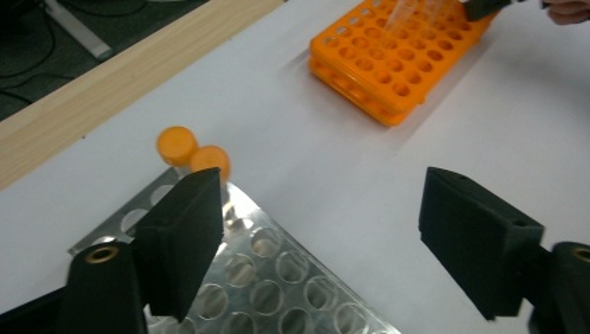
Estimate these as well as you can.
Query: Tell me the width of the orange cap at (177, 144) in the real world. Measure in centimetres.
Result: ~2.0 cm
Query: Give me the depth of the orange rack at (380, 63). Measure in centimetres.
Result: ~30.5 cm
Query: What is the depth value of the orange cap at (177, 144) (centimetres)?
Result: ~16.3 cm
